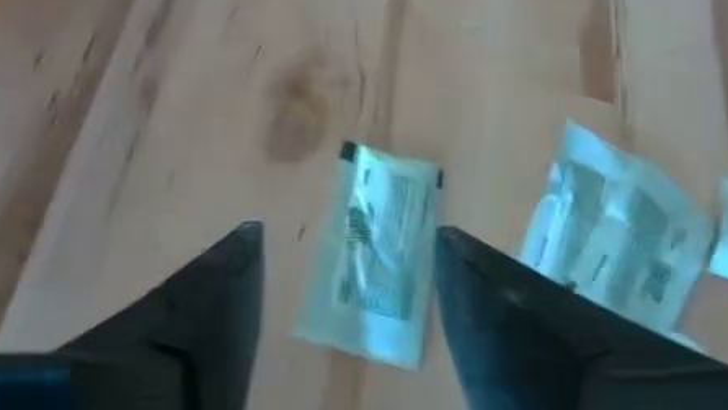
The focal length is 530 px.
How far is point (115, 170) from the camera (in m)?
0.160
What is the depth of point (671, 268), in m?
0.164
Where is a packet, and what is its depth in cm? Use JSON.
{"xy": [364, 311], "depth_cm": 15.0}
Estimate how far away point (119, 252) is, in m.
0.150
